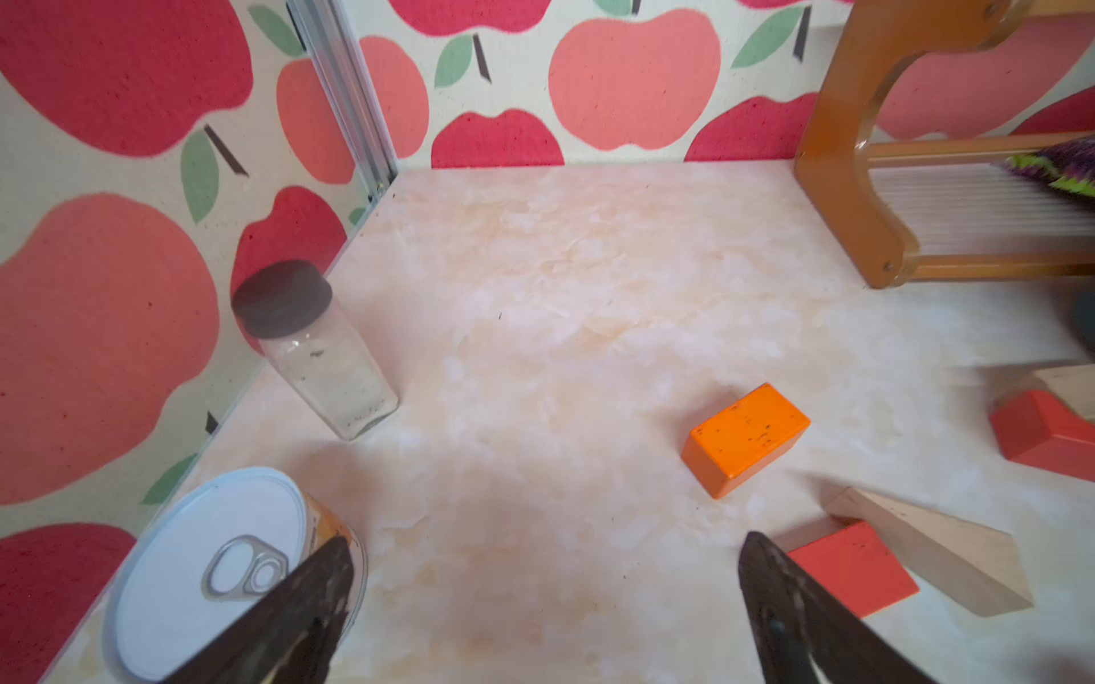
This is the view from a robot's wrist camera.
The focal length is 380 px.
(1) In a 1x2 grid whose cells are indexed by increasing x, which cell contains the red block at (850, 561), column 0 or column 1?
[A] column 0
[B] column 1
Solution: B
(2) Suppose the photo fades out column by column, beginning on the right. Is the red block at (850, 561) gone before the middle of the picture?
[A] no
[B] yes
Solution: B
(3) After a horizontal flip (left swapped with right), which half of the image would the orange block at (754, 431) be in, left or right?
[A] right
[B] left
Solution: B
